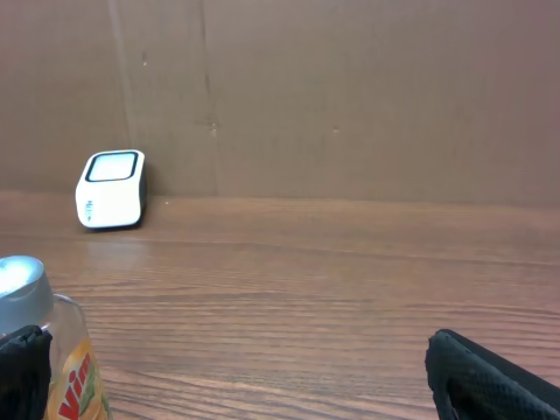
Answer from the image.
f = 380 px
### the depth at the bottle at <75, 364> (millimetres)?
188 mm or so.

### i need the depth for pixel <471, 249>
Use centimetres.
The depth is 49.3 cm.

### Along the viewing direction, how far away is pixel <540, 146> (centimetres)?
Pixel <540, 146> sits about 57.2 cm away.

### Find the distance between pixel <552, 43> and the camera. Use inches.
Looks like 20.5 in.

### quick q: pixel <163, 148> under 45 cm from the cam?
no

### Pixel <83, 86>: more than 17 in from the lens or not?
yes

